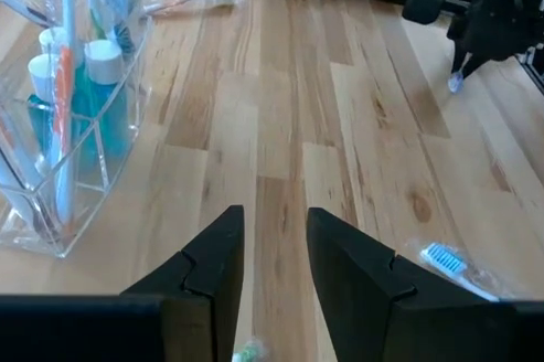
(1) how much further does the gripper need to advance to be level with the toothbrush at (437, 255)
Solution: 14.3 cm
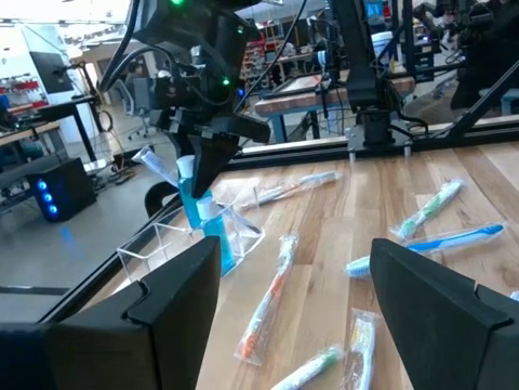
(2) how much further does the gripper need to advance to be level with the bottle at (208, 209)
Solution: 28.2 cm
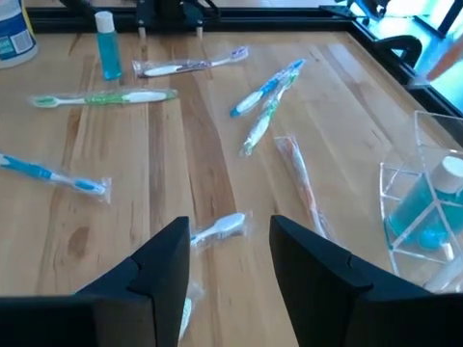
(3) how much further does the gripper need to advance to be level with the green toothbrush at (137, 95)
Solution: 34.7 cm
